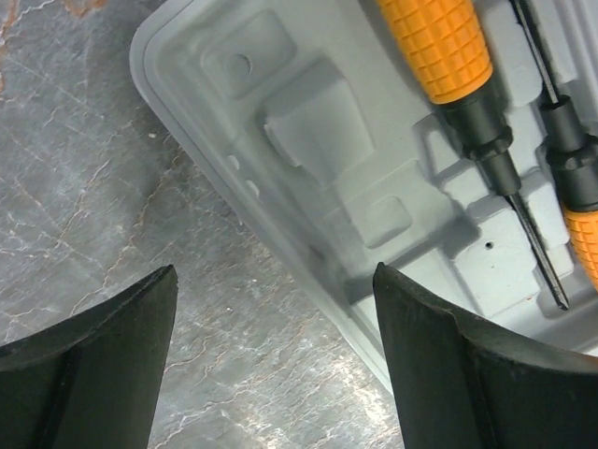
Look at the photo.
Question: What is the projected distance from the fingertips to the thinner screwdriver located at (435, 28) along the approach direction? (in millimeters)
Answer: 32 millimeters

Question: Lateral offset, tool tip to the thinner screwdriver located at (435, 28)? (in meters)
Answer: right by 0.045 meters

